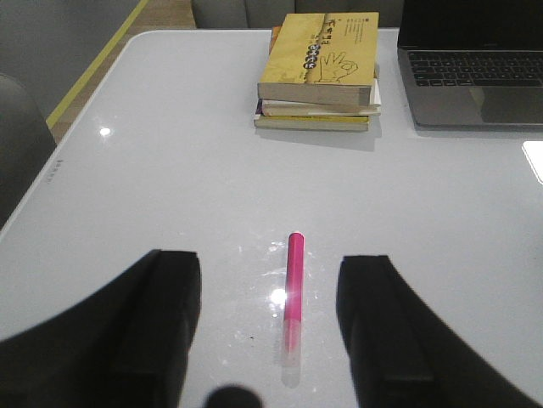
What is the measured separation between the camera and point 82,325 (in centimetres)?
7.5

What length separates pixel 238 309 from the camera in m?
0.382

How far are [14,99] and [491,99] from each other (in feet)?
2.330

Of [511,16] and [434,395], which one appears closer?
[434,395]

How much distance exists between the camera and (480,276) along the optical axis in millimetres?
395

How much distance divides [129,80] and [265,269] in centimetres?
42.7

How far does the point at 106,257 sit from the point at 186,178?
0.427 feet

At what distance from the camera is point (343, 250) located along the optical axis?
16.68 inches

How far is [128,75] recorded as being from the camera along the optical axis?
0.686m

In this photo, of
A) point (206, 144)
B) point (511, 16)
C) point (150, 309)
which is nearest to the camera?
point (150, 309)

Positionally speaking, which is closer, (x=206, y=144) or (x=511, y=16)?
(x=206, y=144)

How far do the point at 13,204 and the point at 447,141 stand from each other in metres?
0.654

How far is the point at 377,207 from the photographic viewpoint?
46.2 cm

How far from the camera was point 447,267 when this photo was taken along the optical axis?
0.404m

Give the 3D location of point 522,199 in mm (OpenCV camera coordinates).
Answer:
(274, 15, 460)

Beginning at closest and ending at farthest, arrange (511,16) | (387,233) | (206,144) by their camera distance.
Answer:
(387,233)
(206,144)
(511,16)

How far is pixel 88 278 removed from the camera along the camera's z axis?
16.30 inches

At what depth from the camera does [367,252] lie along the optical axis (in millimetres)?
420

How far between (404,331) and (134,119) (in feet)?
1.889

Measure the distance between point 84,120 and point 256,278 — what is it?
368mm

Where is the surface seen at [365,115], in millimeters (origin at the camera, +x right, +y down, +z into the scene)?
(123, -92, 550)

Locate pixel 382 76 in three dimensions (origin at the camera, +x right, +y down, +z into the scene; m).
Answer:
(0.172, -0.170, 0.652)
